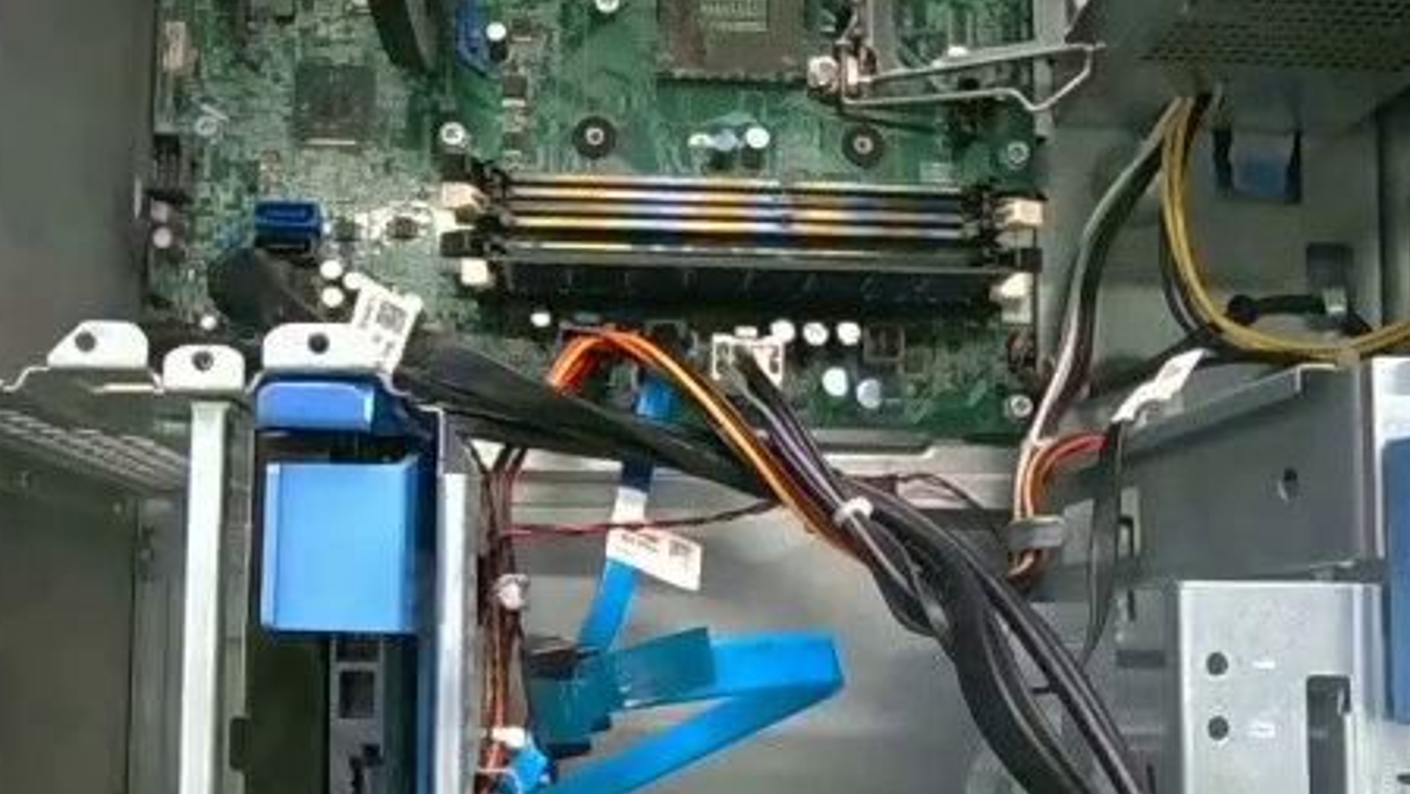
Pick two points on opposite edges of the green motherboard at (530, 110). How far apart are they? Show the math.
True span ≈ 24.2 cm
Endpoints: (159, 107), (1032, 116)
Span in pixels = √((1032 − 159)² + (116 − 107)²) = 873 px
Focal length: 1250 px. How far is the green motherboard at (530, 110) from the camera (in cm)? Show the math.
Depth = focal length × true span ÷ span in pixels = 1250 × 24.2 ÷ 873 = 34.7 cm
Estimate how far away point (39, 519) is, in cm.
27.9
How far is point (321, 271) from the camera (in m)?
0.33
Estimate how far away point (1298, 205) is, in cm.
36.6
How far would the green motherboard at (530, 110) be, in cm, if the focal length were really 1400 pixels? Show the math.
Depth = focal length × true span ÷ span in pixels = 1400 × 24.2 ÷ 873 = 38.8 cm
